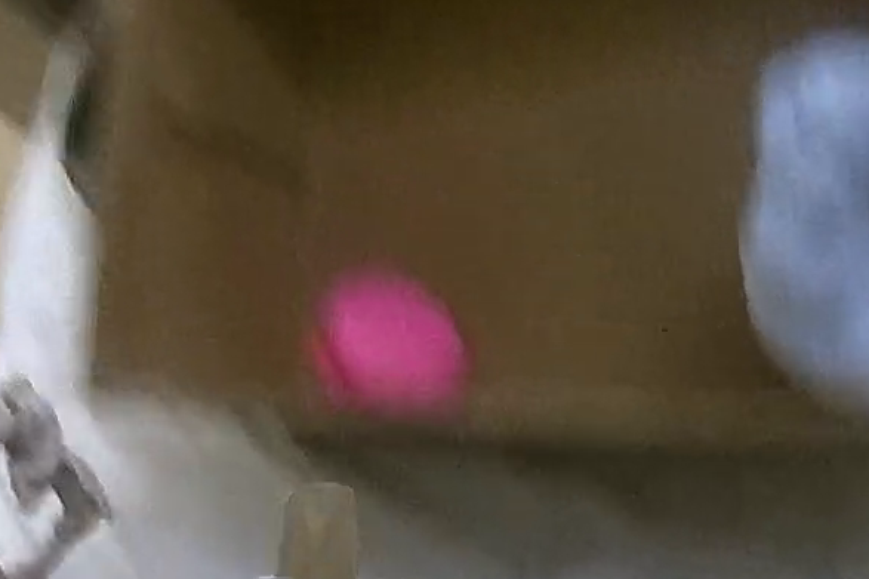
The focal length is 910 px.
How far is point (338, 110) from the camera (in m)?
0.354
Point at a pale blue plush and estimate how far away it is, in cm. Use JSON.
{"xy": [863, 230], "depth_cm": 17.5}
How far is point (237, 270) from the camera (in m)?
0.332
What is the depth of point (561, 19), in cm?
29.6
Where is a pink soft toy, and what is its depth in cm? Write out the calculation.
Location: (390, 341)
Opposite edges: (315, 327), (470, 362)
Size in pixels = √((470 − 315)² + (362 − 327)²) = 159 px
Actual size ≈ 5.2 cm
Depth = focal length × actual size ÷ size in pixels = 910 × 5.2 ÷ 159 = 29.8 cm
